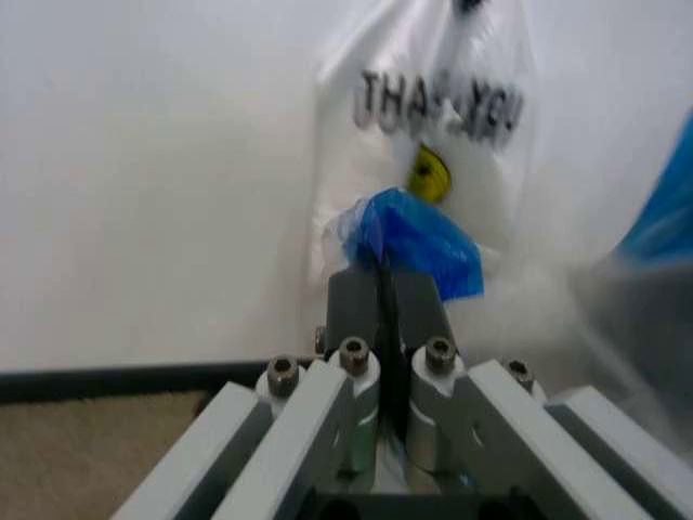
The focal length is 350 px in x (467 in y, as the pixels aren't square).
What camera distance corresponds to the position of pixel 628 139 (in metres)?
0.539

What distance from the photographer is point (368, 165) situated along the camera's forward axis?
40.0 cm

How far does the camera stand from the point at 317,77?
0.385 m

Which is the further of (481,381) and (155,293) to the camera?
(155,293)

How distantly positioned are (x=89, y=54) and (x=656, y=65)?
0.692 metres

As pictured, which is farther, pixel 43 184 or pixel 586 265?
pixel 586 265

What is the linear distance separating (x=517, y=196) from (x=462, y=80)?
5.90 inches

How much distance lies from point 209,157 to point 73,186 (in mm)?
150

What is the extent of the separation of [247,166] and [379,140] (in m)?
0.158

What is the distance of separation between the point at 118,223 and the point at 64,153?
0.077 m

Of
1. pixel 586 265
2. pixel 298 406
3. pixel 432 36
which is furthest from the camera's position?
pixel 586 265

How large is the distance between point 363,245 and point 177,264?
40.3 cm

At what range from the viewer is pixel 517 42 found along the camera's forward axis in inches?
15.40

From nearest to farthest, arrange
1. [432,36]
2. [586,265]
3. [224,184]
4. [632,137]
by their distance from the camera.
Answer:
[432,36]
[224,184]
[632,137]
[586,265]

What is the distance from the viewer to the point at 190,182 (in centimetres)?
41.4

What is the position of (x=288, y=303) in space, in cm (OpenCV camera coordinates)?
(-8.7, 4.7, 54.5)

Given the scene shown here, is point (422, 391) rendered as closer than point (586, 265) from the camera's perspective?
Yes

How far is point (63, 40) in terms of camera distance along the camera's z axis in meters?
0.320

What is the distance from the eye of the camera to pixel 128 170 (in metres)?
0.392

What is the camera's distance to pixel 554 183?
1.804ft

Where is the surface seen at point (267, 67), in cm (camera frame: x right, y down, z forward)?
(-8.1, -15.5, 37.0)

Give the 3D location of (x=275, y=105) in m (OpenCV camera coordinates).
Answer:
(-0.077, -0.132, 0.391)

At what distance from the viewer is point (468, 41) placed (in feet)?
1.226
